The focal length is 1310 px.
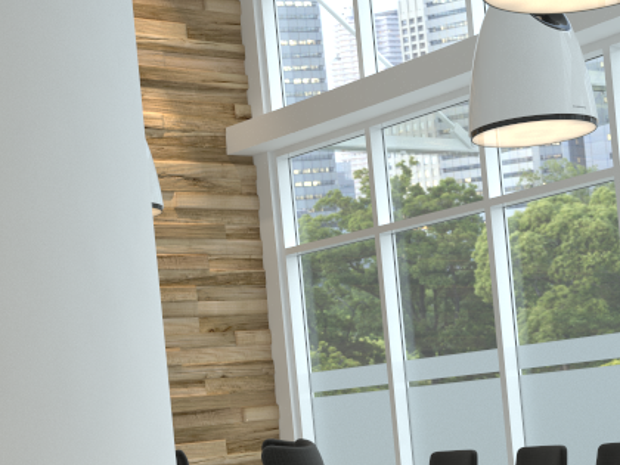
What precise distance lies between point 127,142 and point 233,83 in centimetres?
1096

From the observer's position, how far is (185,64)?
14.8 m

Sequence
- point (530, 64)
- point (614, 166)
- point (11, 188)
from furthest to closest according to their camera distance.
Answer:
point (614, 166) > point (530, 64) > point (11, 188)

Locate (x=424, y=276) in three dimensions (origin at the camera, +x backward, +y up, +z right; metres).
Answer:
(-13.26, -0.44, 1.16)

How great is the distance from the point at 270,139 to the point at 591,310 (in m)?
4.37

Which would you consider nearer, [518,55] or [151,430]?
[151,430]

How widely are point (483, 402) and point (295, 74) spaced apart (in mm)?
4473

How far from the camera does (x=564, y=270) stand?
38.7 ft

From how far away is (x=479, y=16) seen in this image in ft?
41.5

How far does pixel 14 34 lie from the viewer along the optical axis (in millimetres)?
4070

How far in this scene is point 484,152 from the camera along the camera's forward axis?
40.7ft

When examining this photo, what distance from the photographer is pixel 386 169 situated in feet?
45.1

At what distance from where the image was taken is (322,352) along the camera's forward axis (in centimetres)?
1448

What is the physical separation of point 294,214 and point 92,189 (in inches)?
426

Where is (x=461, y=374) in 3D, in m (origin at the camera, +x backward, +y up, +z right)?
(-12.82, -1.39, 1.49)

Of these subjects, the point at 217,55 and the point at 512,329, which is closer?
the point at 512,329

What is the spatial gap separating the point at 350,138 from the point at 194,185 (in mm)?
1812

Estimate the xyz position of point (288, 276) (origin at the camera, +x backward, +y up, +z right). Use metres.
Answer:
(-14.71, -0.50, -0.23)

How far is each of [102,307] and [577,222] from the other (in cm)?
825

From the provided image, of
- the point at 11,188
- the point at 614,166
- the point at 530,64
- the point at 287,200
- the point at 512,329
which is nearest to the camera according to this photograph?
the point at 11,188

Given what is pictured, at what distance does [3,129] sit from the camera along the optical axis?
4037mm

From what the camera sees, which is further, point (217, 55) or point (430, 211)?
point (217, 55)

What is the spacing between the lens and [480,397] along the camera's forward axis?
1260 centimetres
